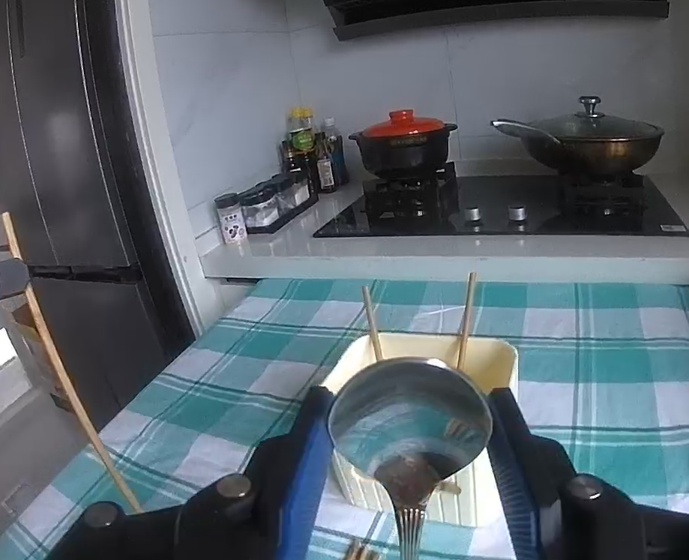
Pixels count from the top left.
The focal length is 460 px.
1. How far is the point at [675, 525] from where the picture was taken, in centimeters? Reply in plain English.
Seen from the camera, the point at [675, 525] lies at a depth of 5.9 cm.
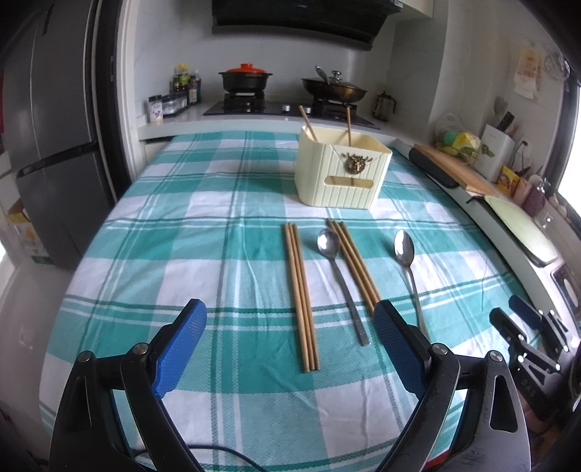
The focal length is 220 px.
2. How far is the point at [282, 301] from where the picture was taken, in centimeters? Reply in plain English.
Seen from the camera, the point at [282, 301] lies at a depth of 25.9 cm.
